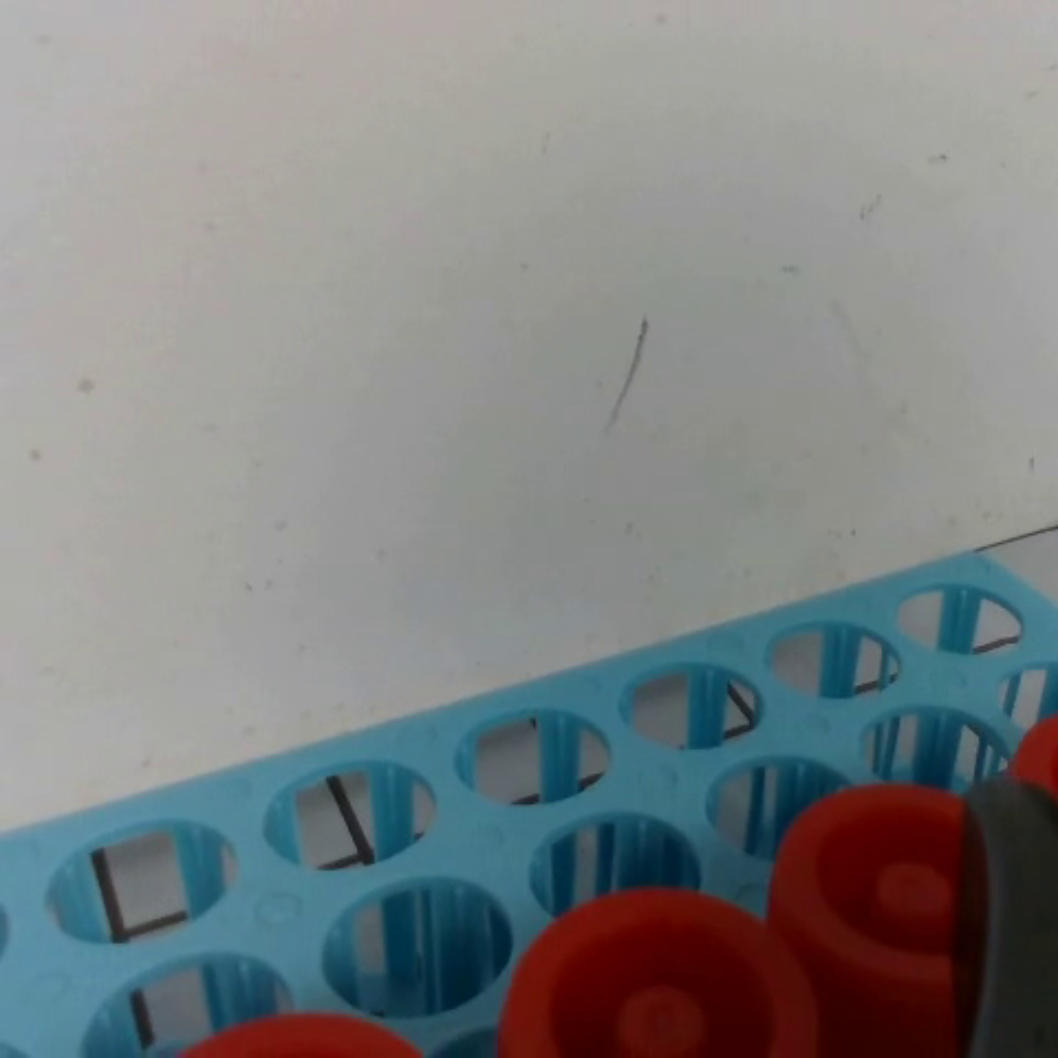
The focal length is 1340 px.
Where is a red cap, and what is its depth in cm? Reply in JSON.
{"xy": [649, 970], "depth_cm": 12.8}
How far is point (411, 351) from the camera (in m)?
0.294
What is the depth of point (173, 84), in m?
0.244
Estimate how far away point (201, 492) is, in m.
0.289
